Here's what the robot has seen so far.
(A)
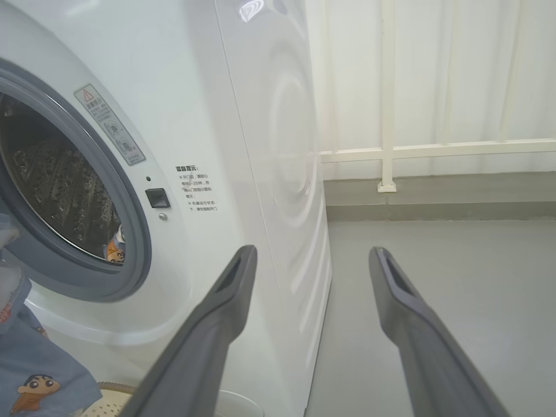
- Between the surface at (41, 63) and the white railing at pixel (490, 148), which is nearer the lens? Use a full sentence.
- Of the white railing at pixel (490, 148) and the surface at (41, 63), the one in front from the camera's view is the surface at (41, 63).
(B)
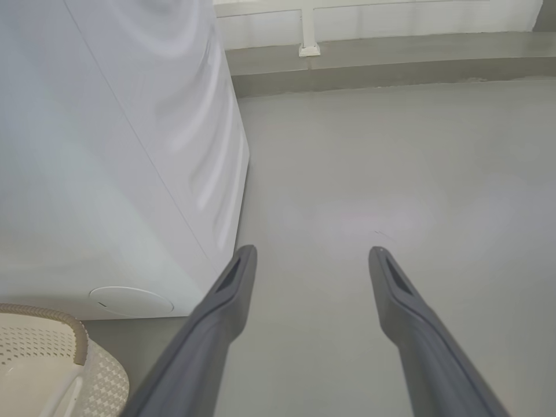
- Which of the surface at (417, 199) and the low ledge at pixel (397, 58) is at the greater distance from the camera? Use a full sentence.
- Between the surface at (417, 199) and the low ledge at pixel (397, 58), the one lying at greater depth is the low ledge at pixel (397, 58).
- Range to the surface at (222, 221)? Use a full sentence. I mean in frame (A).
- Looking through the camera, the surface at (222, 221) is about 28.0 cm away.
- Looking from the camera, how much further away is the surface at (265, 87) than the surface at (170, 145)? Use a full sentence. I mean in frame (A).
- Relative to the surface at (170, 145), the surface at (265, 87) is further back by 8.1 cm.
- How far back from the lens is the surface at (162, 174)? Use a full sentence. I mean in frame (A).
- The surface at (162, 174) lies at roughly 30.0 cm from the camera.
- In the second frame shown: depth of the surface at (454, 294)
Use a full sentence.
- Looking through the camera, the surface at (454, 294) is about 41.1 cm away.
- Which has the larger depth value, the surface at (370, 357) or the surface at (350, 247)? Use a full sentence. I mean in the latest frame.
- Of the surface at (370, 357) and the surface at (350, 247), the more remote from the camera is the surface at (350, 247).
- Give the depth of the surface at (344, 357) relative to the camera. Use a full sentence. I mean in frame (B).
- Judging by eye, the surface at (344, 357) is 38.0 cm from the camera.
